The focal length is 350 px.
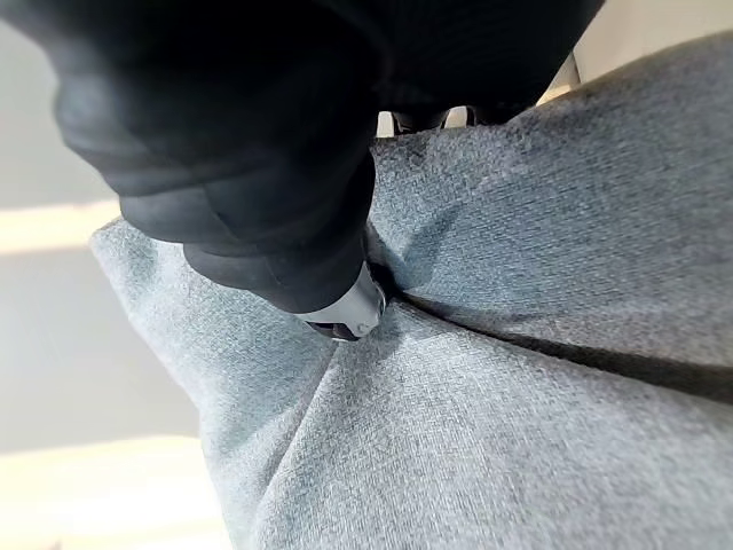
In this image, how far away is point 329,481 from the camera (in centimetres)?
9.3

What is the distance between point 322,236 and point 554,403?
0.063 meters

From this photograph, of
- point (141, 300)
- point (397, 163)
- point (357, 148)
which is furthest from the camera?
point (141, 300)

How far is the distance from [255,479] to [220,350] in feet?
0.138

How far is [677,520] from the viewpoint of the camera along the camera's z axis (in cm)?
6.5

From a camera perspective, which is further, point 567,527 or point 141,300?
point 141,300

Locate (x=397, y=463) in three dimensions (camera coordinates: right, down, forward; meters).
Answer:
(0.010, 0.045, 0.089)

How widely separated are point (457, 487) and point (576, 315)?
0.161 feet

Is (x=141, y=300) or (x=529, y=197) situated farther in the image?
(x=141, y=300)

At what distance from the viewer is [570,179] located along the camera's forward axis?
7.9 cm

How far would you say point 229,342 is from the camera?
10.9cm

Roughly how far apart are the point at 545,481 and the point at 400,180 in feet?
0.250

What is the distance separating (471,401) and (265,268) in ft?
0.191

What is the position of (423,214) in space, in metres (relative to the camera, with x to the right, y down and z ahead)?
(0.017, -0.019, 0.087)

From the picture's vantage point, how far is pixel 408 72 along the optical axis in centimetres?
6.2

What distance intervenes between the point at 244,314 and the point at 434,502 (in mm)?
73

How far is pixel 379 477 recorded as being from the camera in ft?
0.293

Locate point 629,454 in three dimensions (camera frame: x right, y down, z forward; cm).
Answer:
(5.7, 3.5, 7.2)

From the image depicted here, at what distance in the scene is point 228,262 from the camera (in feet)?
0.216

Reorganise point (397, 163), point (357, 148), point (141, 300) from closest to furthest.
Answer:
point (357, 148)
point (397, 163)
point (141, 300)

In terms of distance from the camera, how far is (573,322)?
82 millimetres

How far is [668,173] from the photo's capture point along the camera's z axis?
0.249 ft

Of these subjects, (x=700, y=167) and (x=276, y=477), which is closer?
(x=700, y=167)
